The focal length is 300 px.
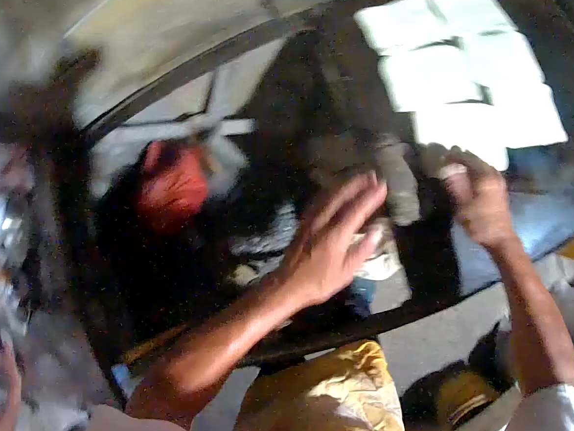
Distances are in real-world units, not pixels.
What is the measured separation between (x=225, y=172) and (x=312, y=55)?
50.0 centimetres

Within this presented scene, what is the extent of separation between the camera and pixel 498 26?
39.2 cm

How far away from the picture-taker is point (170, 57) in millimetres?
526

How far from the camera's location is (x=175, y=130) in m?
0.812

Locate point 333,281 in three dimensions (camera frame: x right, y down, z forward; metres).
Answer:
(0.051, 0.073, 0.323)

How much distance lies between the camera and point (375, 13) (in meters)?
0.442

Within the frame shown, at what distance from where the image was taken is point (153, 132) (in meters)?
0.785

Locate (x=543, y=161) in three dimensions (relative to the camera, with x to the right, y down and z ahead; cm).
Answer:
(44.4, -8.5, 37.6)

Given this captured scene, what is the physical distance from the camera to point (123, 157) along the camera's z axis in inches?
36.21

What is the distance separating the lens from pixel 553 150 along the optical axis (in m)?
0.368

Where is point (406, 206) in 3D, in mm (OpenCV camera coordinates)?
(170, -11, 406)

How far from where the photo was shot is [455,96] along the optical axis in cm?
42.0

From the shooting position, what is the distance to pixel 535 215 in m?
0.389
